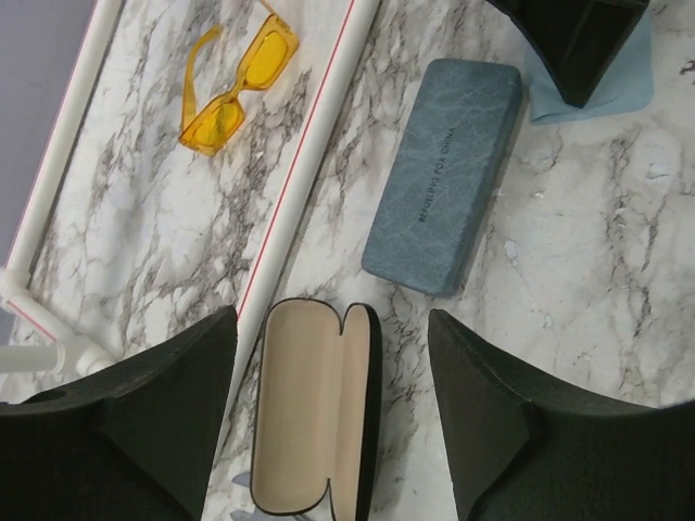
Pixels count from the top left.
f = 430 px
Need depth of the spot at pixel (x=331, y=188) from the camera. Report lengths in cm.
Estimated at 36.4 centimeters.

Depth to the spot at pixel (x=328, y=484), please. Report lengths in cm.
32.5 centimeters.

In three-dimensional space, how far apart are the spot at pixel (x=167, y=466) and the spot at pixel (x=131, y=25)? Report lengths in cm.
Around 59.8 centimeters.

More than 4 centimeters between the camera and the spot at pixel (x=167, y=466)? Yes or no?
yes

